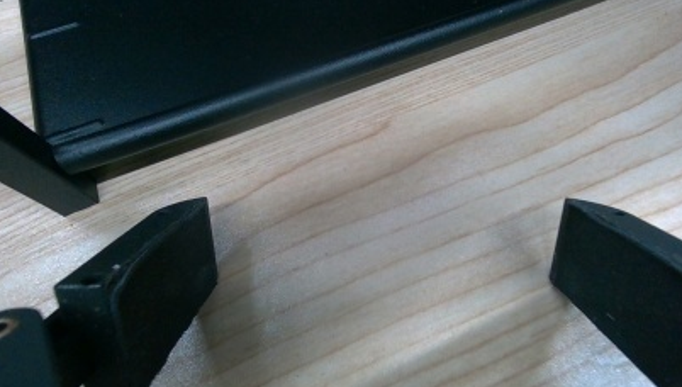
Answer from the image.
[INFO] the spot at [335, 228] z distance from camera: 12.1cm
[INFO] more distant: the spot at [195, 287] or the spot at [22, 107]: the spot at [22, 107]
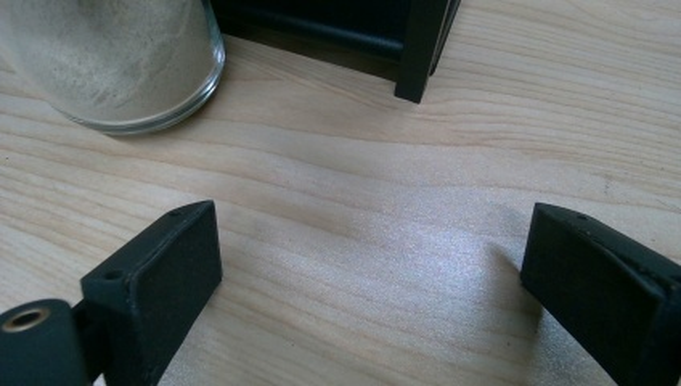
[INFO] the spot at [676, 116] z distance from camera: 16.5cm
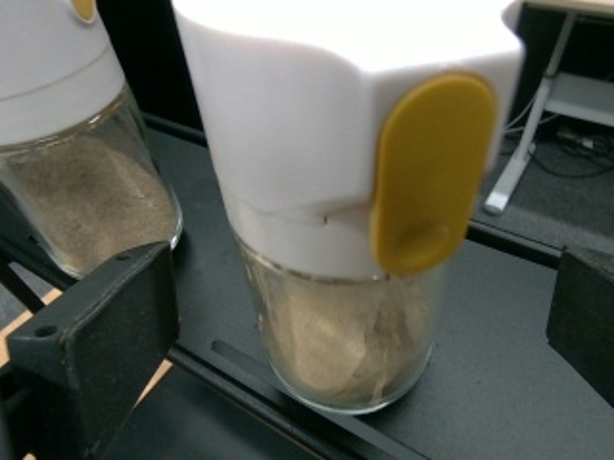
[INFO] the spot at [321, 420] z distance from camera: 13.9cm
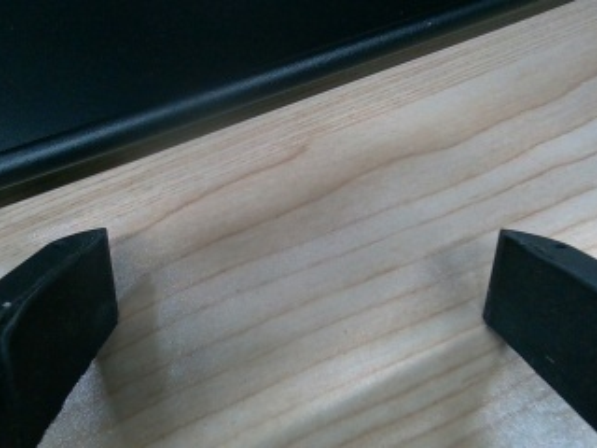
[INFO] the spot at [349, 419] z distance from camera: 10.4cm
